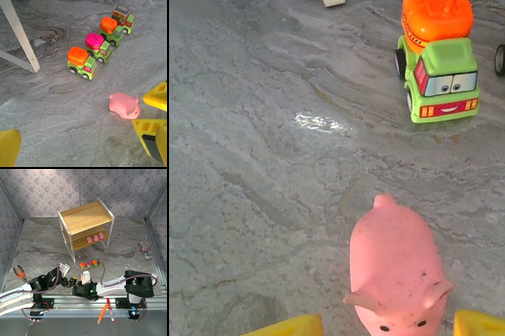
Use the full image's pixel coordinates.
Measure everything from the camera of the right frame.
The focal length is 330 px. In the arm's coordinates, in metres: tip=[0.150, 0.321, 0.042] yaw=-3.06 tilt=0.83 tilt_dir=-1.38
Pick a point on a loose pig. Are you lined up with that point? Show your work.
Loose pig: at (396, 279)
Where the gripper would land if lowered vertically: (389, 329)
Offset right in the image ≈ 0.002 m
Offset up in the image ≈ 0.015 m
Image right, in the arm's axes = (cos(yaw), sin(yaw)) = (cos(-3.06), sin(-3.06)) = (-0.997, -0.082)
Image up, in the arm's axes = (-sin(yaw), cos(yaw)) = (0.082, -0.997)
Move = offset right · image right + offset up · image up = 0.002 · (-0.997, -0.082) + 0.015 · (0.082, -0.997) = (-0.001, -0.015) m
Goal = tip + move = (0.150, 0.321) + (-0.001, -0.015) = (0.149, 0.306) m
Distance to move = √((-0.001)² + (-0.015)²) = 0.015 m
Lined up (within 0.02 m)? 0.015 < 0.02, so yes
